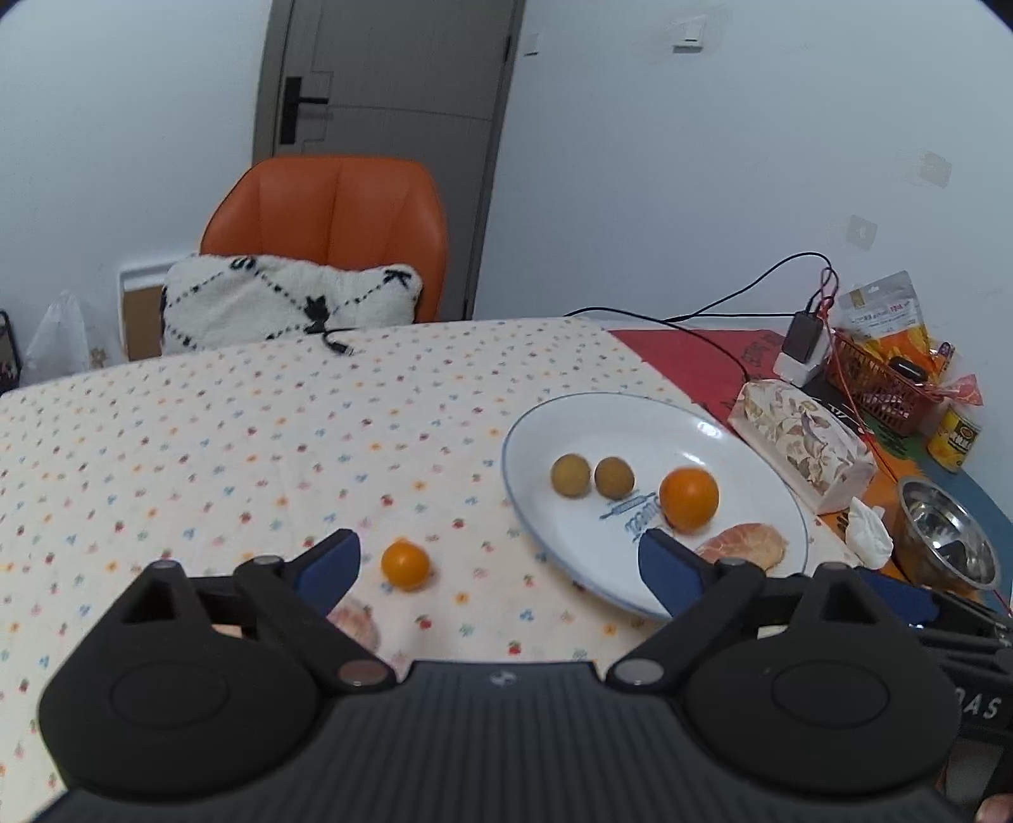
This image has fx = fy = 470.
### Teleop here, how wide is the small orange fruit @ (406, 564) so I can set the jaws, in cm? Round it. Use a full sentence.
Side to side, the width of the small orange fruit @ (406, 564) is about 3 cm.

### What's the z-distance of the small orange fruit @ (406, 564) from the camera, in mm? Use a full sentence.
The distance between the lens and the small orange fruit @ (406, 564) is 226 mm.

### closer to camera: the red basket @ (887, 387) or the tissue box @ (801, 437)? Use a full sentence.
Looking at the red basket @ (887, 387) and the tissue box @ (801, 437), the camera sits closer to the tissue box.

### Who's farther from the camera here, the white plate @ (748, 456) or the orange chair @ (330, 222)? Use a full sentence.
Between the white plate @ (748, 456) and the orange chair @ (330, 222), the greater distance from the camera belongs to the orange chair.

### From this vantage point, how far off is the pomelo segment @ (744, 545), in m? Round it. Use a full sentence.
The range from the camera to the pomelo segment @ (744, 545) is 0.26 m.

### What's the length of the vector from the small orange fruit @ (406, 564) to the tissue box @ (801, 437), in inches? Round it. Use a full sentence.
A straight line from the small orange fruit @ (406, 564) to the tissue box @ (801, 437) would be 13 in long.

